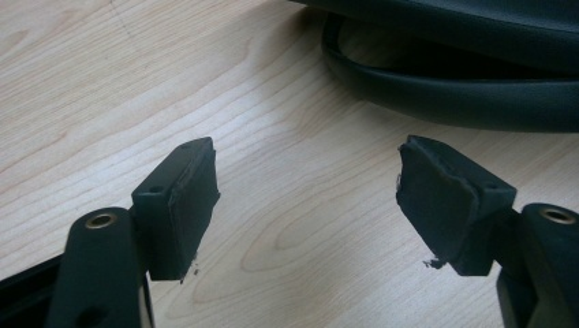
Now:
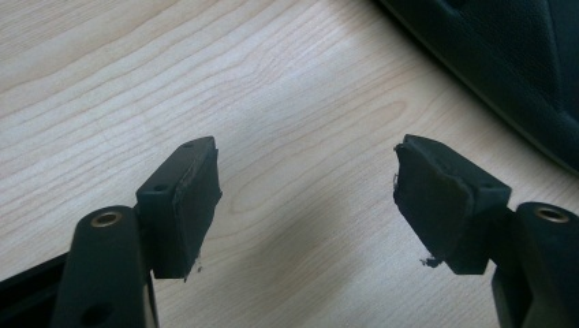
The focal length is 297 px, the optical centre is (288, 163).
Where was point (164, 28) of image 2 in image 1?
[222, 88]
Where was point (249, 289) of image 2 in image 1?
[289, 316]
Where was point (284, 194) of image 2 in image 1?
[320, 235]
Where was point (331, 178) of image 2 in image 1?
[361, 222]
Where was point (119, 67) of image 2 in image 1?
[186, 121]
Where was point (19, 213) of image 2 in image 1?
hidden
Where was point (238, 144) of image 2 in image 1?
[282, 189]
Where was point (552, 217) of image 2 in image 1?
on the gripper
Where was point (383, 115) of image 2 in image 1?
hidden
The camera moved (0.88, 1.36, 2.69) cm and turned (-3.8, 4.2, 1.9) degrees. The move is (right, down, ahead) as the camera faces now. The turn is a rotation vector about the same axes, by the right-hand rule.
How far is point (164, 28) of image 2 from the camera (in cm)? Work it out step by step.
Same point in image 1: (222, 88)
Lens distortion: small
Without the rotation = (222, 88) rotated by (3.8, -4.2, -1.9) degrees = (194, 68)
Shift in y = 68 - 28 = 40 px
Pixels from centre = 68 - 163 = -95 px
Depth = (focal length * move down - pixels from centre * move ahead) / shift = (297 * 1.36 - (-95) * 2.69) / 40 = (403.92 - (-255.55)) / 40 = 659.47 / 40 = 16.5 cm
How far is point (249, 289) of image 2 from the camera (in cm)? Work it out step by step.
Same point in image 1: (289, 316)
Lens distortion: small
Without the rotation = (289, 316) rotated by (3.8, -4.2, -1.9) degrees = (272, 292)
Shift in x = 272 - 249 = 23 px
Pixels from centre = 272 - 288 = -16 px
Depth = (focal length * move right - pixels from centre * move ahead) / shift = (297 * 0.88 - (-16) * 2.69) / 23 = (261.36 - (-43.04)) / 23 = 304.4 / 23 = 13.2 cm
